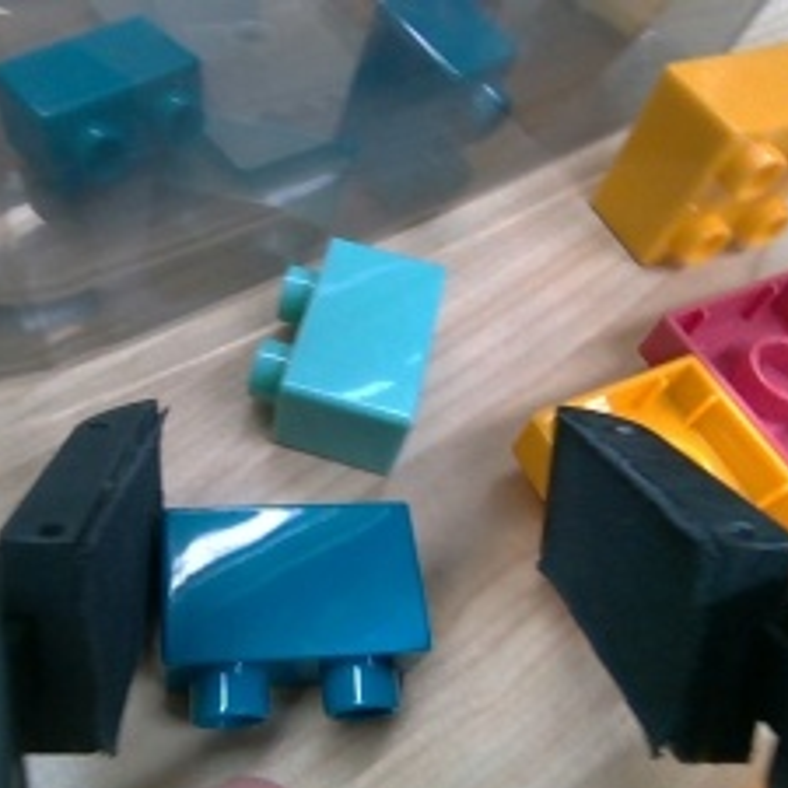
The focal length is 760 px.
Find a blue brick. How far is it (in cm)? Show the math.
Pixel: (292, 586)
Edges: (165, 619), (424, 610)
Span in the image = √((424 − 165)² + (619 − 610)²) = 259 px
Physical span ≈ 3.0 cm
Distance = focal length × physical span / span in the image = 760 × 3.0 / 259 = 8.8 cm
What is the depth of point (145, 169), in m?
0.094
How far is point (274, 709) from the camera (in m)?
0.098
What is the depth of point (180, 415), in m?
0.120
